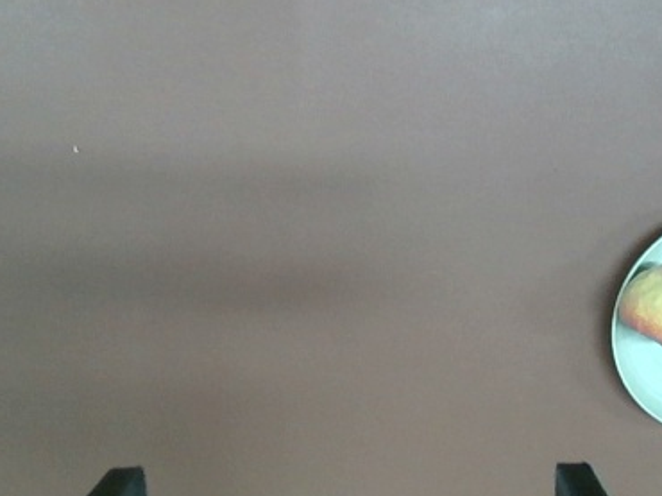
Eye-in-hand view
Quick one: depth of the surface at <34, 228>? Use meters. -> 0.678 meters.
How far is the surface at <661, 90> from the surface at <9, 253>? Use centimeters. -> Around 61.9 centimeters, point to point.
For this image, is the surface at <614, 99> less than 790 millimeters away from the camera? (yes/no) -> Yes.
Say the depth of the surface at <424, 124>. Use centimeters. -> About 61.0 centimeters.
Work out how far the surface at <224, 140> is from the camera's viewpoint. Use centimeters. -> The depth is 63.6 centimeters.
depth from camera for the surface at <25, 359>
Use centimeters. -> Maybe 71.3 centimeters.
